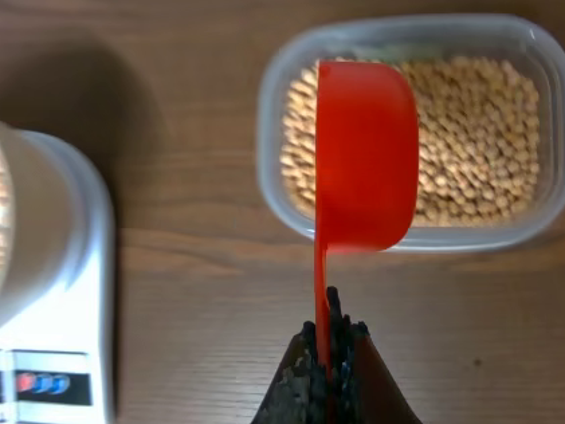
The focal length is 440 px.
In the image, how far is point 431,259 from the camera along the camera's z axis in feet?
0.915

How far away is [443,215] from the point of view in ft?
0.763

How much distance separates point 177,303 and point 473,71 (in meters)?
0.249

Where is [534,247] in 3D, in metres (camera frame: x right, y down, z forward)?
(0.160, 0.023, 0.263)

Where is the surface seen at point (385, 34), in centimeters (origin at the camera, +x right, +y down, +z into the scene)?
(5.5, -9.5, 22.7)

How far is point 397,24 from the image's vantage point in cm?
22.2

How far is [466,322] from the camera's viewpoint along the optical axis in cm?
27.0

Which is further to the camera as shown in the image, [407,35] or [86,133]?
[86,133]

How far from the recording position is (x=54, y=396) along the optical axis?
0.324 meters

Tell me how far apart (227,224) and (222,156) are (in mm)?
50

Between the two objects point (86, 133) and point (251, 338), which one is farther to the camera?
point (86, 133)

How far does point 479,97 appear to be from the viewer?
23.3 cm

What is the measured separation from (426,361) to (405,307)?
3.6 cm

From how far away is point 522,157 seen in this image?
0.727ft

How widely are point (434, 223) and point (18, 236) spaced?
22.5 centimetres

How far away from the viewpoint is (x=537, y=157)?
0.220 m

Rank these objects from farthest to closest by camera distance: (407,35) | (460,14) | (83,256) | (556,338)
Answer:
1. (83,256)
2. (460,14)
3. (556,338)
4. (407,35)

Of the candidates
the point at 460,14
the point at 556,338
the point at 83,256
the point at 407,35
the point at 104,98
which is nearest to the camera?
the point at 407,35

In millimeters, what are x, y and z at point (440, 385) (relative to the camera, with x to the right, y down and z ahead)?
(102, 112, 272)

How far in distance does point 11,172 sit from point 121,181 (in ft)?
0.319

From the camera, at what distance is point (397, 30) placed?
8.82 inches

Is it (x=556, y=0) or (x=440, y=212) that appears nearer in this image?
(x=440, y=212)

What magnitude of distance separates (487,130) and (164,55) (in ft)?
0.797
